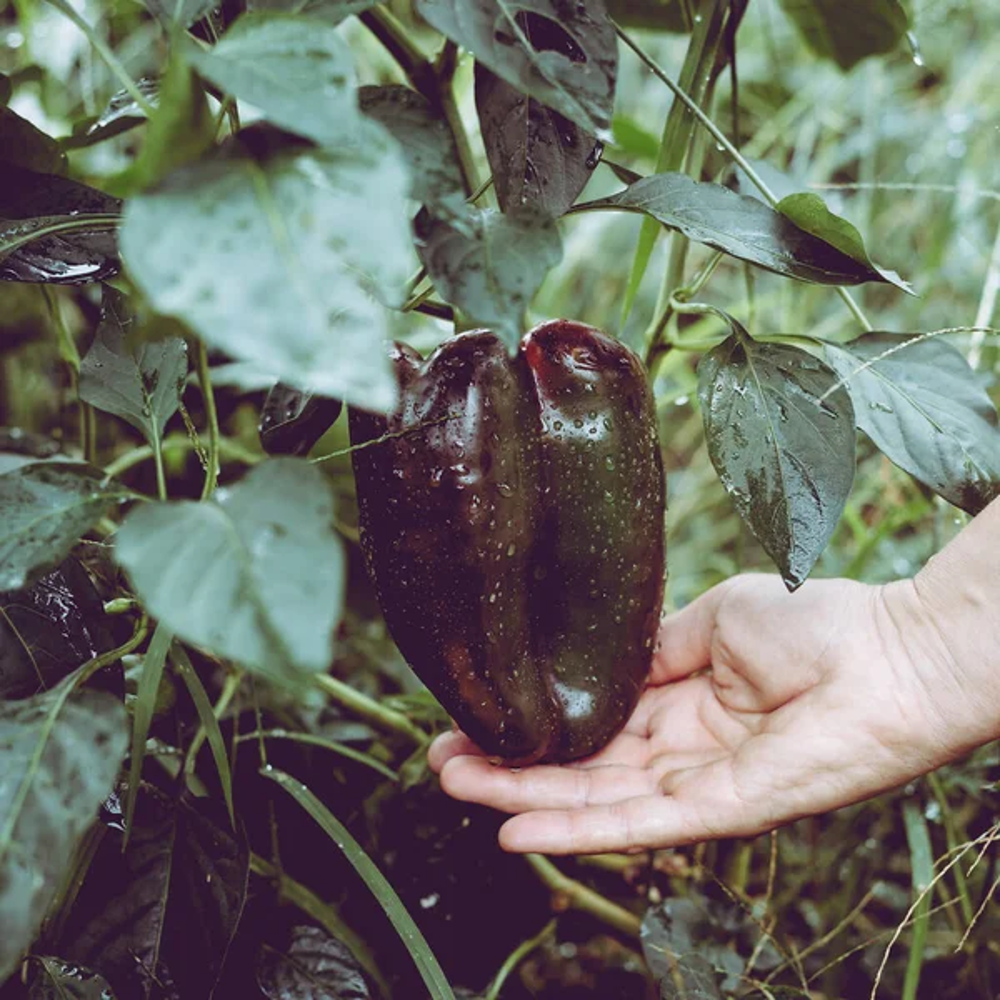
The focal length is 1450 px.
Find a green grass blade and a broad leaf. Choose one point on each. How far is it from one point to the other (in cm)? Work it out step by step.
Green grass blade: at (144, 717), depth ≈ 43.7 cm
Broad leaf: at (740, 227), depth ≈ 46.0 cm
Difference in the image plane ≈ 23.8 cm
Depth difference = 46.0 - 43.7 = 2.3 cm
Distance = sqrt(difference in the image plane^2 + depth difference^2) = sqrt(23.8^2 + 2.3^2) = 23.9 cm
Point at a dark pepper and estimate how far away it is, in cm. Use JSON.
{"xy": [520, 534], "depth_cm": 50.0}
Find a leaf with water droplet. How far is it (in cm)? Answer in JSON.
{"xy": [779, 444], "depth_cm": 46.8}
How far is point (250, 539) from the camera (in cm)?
35.0
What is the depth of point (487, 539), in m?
0.489
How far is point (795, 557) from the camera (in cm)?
45.7
